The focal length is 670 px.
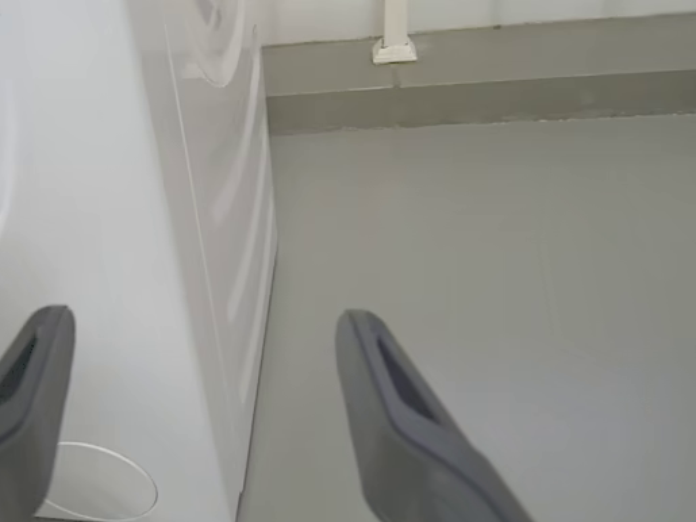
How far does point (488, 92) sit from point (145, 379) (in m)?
0.855

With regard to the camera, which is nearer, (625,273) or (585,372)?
(585,372)

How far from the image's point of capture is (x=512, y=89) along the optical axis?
1.122m

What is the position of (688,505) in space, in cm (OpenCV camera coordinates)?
(25.2, 18.4, 59.5)

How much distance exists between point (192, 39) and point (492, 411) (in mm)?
444

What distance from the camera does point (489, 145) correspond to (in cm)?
109.1

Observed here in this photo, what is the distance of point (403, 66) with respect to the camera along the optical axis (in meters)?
1.163

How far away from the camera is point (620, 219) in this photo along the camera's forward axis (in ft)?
3.008

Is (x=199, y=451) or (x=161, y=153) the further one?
(x=199, y=451)

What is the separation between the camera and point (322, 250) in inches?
34.42

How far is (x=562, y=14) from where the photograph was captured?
4.221ft

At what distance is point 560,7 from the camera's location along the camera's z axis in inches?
50.31

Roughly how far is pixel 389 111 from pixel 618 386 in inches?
23.28

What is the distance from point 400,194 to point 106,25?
72.9 centimetres

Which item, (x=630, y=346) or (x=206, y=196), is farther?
(x=630, y=346)

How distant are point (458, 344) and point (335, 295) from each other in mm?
145

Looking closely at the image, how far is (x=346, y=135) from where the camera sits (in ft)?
3.737

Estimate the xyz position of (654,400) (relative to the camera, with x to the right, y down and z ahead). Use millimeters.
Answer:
(263, 121, 681)

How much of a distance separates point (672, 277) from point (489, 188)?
0.252 metres

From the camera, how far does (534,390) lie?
27.12 inches

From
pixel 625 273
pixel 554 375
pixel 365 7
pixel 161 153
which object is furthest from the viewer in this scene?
pixel 365 7

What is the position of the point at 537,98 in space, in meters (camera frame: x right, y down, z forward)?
(0.286, -0.256, 1.131)

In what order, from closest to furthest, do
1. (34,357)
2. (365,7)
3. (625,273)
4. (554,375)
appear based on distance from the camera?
(34,357) < (554,375) < (625,273) < (365,7)
